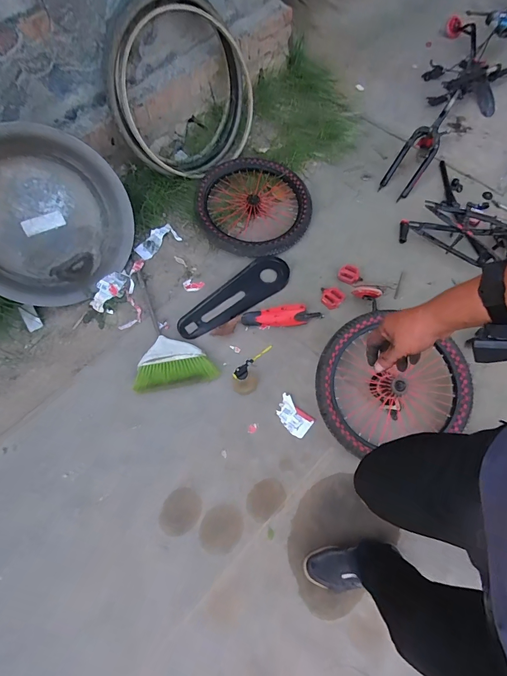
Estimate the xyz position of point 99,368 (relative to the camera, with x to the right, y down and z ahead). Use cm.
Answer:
(-54.1, 10.6, 123.0)

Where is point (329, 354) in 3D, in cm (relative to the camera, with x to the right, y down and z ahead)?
(24.2, 5.4, 111.4)

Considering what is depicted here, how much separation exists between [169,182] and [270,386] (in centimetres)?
101.6

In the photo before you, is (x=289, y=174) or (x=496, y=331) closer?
(x=496, y=331)

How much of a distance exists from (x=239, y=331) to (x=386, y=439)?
612 millimetres

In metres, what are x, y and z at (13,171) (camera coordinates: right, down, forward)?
(-0.831, -0.578, 1.211)

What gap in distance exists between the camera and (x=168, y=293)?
1373 mm

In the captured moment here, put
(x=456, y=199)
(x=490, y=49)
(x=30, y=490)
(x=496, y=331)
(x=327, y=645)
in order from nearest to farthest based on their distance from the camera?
(x=496, y=331), (x=327, y=645), (x=30, y=490), (x=456, y=199), (x=490, y=49)

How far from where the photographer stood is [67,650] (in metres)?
0.885

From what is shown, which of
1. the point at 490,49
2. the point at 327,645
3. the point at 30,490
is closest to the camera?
the point at 327,645

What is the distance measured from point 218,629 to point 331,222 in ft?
4.800

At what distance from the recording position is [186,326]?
1.288 metres

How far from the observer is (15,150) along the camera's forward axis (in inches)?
46.14

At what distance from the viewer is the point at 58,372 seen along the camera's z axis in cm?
122.6

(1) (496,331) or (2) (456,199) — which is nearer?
(1) (496,331)

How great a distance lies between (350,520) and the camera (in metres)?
1.035

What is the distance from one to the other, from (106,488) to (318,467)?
661 millimetres

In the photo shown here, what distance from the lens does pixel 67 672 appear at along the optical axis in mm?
872

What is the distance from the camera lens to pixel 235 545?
3.360 feet

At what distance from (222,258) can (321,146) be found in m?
0.766

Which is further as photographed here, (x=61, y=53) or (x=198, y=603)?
(x=61, y=53)

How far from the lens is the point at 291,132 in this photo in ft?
5.580

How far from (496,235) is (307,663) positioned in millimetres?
1522
